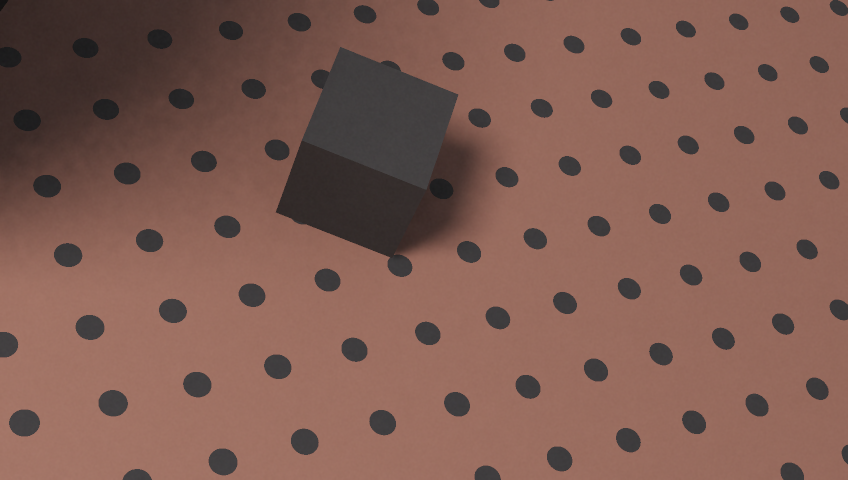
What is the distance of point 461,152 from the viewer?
25.27 inches

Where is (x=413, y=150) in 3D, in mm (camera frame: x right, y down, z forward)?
(-4, -34, 571)

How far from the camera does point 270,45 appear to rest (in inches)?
25.35

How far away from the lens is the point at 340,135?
56.5cm

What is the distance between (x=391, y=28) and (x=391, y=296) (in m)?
0.14

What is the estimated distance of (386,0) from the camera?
0.68 metres

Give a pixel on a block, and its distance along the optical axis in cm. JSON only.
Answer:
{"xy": [367, 153], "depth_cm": 56.4}

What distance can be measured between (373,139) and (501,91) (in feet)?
0.38

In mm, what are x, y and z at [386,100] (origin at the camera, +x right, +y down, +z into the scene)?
(-15, -54, 580)

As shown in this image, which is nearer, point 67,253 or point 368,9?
point 67,253

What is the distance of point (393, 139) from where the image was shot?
1.873 feet

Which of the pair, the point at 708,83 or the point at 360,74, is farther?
the point at 708,83

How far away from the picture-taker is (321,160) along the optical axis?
0.56m

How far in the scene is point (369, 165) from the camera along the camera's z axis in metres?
0.56

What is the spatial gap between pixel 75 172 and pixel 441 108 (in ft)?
0.48

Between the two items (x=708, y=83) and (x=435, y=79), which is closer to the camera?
(x=435, y=79)

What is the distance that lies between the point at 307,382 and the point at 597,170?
175mm

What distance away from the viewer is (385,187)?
1.863 ft
